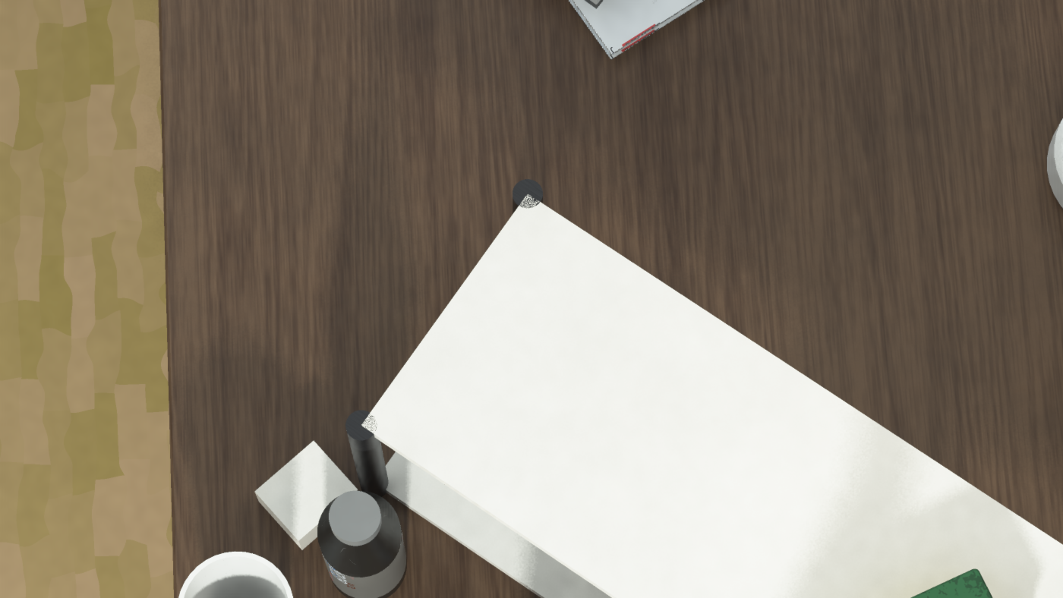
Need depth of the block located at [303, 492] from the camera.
about 1.83 m

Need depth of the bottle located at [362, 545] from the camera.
about 1.72 m

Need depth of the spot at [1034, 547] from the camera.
about 1.69 m

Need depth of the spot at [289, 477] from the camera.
about 1.83 m

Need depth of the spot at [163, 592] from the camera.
about 2.50 m

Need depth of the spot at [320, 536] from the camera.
about 1.74 m

